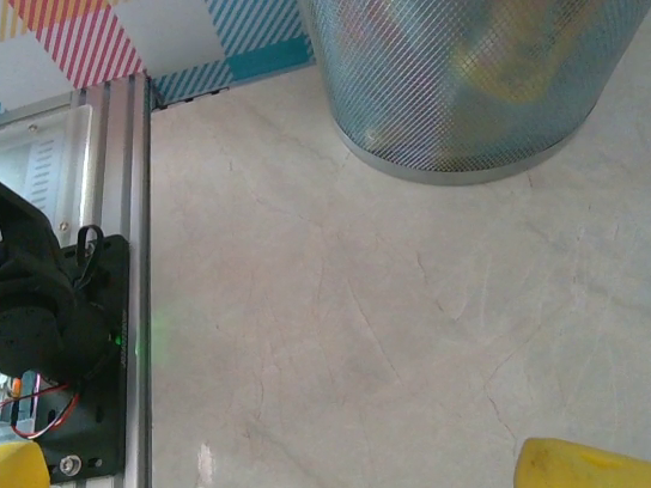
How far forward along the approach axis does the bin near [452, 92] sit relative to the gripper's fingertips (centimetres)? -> roughly 24 centimetres
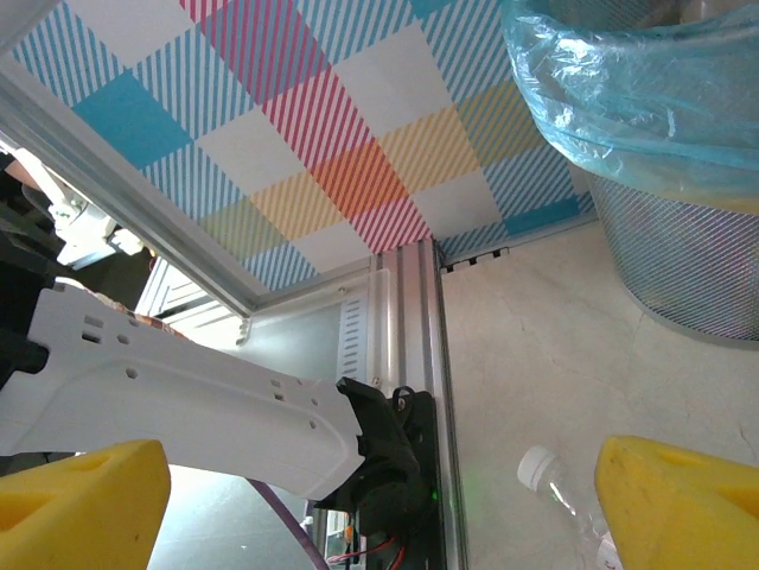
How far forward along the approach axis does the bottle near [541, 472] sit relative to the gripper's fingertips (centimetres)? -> roughly 18 centimetres
